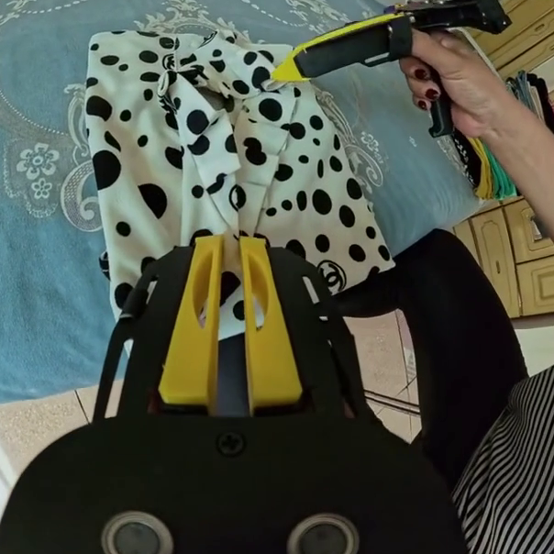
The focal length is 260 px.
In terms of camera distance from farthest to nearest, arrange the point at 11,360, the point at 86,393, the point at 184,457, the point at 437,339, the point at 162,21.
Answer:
the point at 86,393 → the point at 437,339 → the point at 162,21 → the point at 11,360 → the point at 184,457

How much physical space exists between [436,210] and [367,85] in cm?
31.3

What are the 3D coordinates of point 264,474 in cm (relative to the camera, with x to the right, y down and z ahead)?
(-0.1, 4.2, 4.6)

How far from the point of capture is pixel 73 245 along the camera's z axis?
180mm

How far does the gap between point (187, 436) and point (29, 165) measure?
283 millimetres

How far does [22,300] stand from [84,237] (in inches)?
3.28

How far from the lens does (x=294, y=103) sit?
0.26m

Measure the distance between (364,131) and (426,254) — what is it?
10.09 inches

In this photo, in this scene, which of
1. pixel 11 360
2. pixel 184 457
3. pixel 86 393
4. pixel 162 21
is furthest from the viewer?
pixel 86 393

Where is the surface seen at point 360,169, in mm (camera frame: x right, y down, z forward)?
(140, -168, 384)

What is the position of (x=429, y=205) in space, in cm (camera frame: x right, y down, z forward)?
(32.3, -13.7, 47.8)

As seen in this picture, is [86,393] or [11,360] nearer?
[11,360]

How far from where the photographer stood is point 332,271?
0.28 meters

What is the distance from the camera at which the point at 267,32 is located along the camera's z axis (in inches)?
13.77

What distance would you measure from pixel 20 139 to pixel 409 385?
1785mm

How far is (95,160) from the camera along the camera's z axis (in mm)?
167

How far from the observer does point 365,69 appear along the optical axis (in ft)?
1.59

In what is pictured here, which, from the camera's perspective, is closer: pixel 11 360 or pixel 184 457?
pixel 184 457

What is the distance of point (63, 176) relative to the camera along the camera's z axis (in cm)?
17.7

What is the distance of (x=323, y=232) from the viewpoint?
28.7 cm

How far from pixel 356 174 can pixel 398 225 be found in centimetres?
11.4

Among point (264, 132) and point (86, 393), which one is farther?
point (86, 393)

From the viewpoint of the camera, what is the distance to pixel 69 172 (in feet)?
0.59
